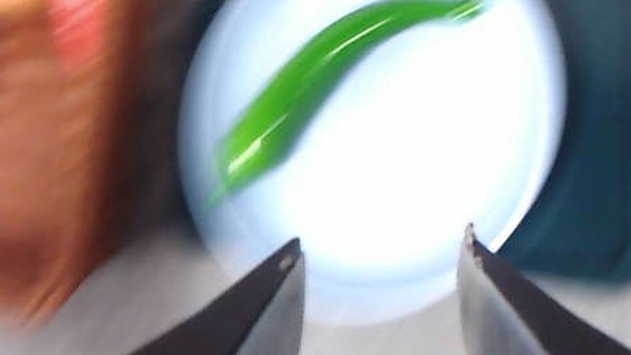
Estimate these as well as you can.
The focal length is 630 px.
[INFO] the pepper at (264, 137) offset from gripper (L/R): left by 0.06m
[INFO] the dark tray at (592, 224) depth (from camera): 0.28m
[INFO] TCP advance needed to reach the pepper at (264, 137): 0.20m
[INFO] remaining TCP advance to the plate at (433, 141): 0.19m
[INFO] the dark tray at (592, 224) L-R distance from jaws: right by 0.09m
